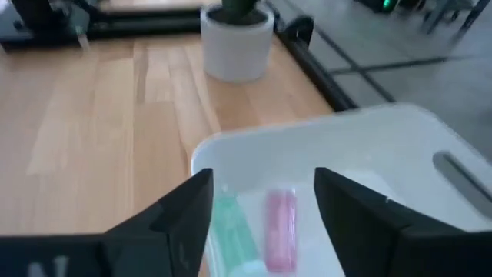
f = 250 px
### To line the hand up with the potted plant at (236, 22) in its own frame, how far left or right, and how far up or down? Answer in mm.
Left: 22 millimetres and up: 81 millimetres.

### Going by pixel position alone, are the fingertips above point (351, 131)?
No.

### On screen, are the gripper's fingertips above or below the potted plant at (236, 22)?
Below.

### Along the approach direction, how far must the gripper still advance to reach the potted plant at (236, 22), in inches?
9.7 inches.

